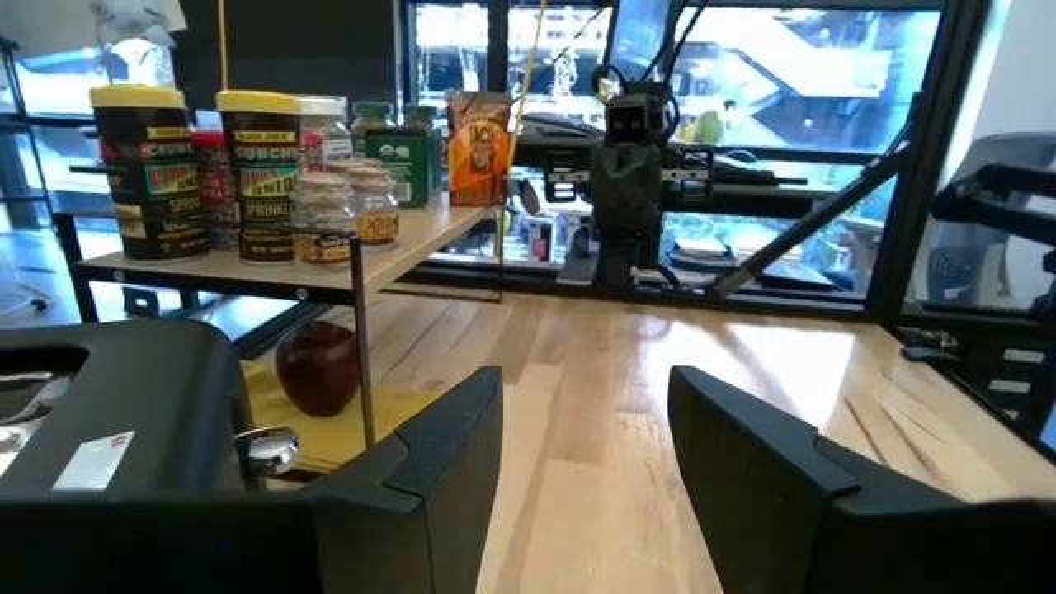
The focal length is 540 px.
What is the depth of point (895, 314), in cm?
72.1
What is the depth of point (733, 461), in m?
0.077
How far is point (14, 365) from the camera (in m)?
0.200
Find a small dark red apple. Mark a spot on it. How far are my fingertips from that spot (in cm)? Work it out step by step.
Where the fingertips would meet: pixel (582, 396), depth ≈ 11.0 cm
Small dark red apple: pixel (317, 353), depth ≈ 42.1 cm
Ahead = object depth − fingertip depth = 42.1 − 11.0 = 31.1 cm
Right of the fingertips ≈ -18.0 cm
Down from the fingertips ≈ 2.1 cm
Distance = √(ahead² + right² + down²) = √(31.1² + (-18.0)² + 2.1²) = 36.0 cm
